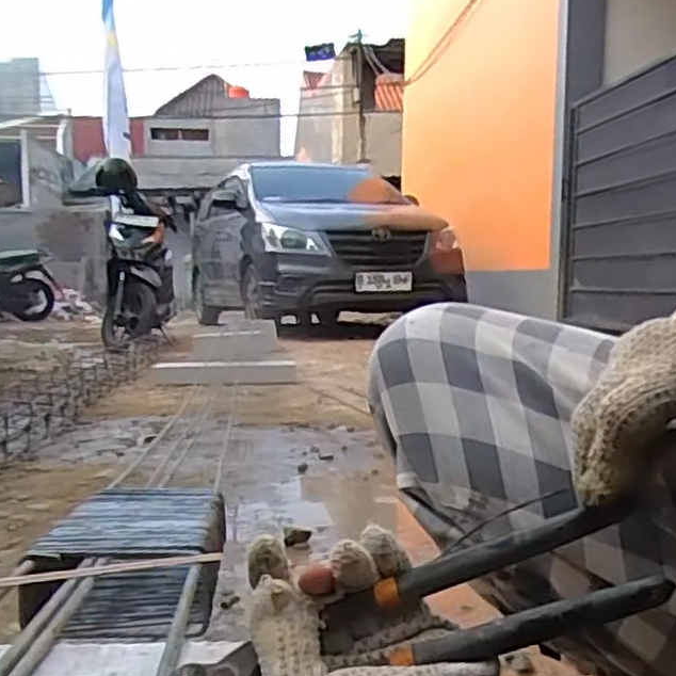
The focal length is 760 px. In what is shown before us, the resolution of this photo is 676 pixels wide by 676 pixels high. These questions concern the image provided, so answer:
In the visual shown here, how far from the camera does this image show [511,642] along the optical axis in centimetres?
32.4

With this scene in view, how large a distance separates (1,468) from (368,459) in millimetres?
818

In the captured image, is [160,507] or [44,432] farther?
[44,432]

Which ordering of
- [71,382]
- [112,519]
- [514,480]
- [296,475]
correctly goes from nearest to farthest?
[514,480], [112,519], [296,475], [71,382]

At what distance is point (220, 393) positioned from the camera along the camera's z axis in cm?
275.2

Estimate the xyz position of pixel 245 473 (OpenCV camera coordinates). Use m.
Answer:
(-0.197, 0.292, 1.610)

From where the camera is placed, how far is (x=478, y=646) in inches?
12.78

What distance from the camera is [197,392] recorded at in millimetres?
2769

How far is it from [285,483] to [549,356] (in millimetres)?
1156

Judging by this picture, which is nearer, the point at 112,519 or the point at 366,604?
the point at 366,604

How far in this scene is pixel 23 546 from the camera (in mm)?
1163

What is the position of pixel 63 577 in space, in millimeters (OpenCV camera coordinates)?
(-194, 170, 526)

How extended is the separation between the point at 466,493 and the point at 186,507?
387 mm

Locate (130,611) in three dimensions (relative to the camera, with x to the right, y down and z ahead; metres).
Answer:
(-0.177, 0.233, 0.633)

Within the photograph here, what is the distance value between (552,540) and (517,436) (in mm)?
88

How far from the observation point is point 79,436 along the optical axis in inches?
81.34

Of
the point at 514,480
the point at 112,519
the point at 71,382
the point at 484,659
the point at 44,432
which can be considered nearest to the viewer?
the point at 484,659

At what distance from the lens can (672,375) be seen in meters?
0.332

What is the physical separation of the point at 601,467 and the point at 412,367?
158mm

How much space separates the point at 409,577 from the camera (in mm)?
349

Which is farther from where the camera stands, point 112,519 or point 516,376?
point 112,519

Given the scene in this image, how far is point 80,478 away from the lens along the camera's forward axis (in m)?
1.556
